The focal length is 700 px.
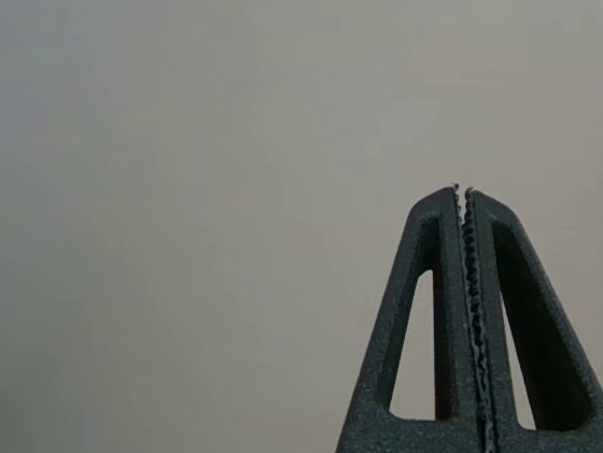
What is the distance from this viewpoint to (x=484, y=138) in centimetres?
50.2

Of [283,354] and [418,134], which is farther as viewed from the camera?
[283,354]

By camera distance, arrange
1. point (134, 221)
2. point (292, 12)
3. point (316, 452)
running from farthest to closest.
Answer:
point (316, 452), point (134, 221), point (292, 12)

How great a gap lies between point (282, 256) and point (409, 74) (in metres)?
0.189

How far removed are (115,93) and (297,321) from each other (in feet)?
0.808

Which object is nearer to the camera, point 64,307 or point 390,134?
point 390,134

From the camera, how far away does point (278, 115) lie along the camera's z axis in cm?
51.1

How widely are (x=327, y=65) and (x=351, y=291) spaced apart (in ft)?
0.672

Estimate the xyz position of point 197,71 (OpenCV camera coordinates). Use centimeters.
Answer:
(-7.0, -10.7, 49.8)

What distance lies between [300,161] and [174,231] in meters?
0.125

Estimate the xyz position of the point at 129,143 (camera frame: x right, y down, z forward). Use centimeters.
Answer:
(-12.5, -6.1, 53.7)

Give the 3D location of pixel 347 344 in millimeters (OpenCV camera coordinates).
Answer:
(44, 109, 636)

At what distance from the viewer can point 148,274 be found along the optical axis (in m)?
0.609

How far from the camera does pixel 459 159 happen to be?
514 mm

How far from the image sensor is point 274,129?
51.7 cm

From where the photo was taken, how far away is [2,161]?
557mm

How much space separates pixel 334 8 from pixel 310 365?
1.103ft

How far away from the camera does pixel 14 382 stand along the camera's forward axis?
70.5 centimetres

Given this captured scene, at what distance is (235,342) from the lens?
646 millimetres

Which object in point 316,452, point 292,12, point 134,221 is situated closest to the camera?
point 292,12

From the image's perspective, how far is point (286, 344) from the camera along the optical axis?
0.642 meters

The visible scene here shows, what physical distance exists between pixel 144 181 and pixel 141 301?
125 mm

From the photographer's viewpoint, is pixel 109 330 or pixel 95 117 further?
pixel 109 330
